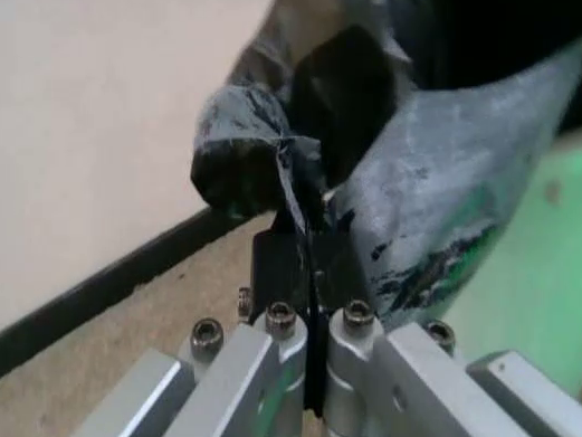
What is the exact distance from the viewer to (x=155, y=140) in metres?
0.530

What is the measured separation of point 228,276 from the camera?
56.3 cm

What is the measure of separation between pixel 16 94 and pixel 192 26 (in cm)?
23.7

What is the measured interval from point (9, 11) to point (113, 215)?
231 mm

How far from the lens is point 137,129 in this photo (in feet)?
1.681

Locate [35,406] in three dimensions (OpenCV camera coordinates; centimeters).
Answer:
(-35.3, 19.5, 47.1)

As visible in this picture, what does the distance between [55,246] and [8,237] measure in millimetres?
59

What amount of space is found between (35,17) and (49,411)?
38.2cm

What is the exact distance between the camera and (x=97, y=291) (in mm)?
555

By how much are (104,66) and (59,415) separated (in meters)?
0.353

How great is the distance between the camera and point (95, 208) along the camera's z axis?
51.9 cm

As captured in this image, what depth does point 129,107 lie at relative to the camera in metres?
0.498

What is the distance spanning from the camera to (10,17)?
15.97 inches

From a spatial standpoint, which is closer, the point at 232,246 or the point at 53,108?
the point at 53,108

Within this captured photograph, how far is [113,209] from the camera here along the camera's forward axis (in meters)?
0.532

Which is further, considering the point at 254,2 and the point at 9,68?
the point at 254,2

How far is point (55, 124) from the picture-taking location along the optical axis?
46.1 cm

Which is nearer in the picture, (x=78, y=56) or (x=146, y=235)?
(x=78, y=56)

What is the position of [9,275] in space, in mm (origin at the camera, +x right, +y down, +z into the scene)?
(-406, 62, 490)

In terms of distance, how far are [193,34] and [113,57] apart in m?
0.113

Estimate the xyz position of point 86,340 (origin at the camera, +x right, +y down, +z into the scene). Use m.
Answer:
(-0.315, 0.141, 0.534)
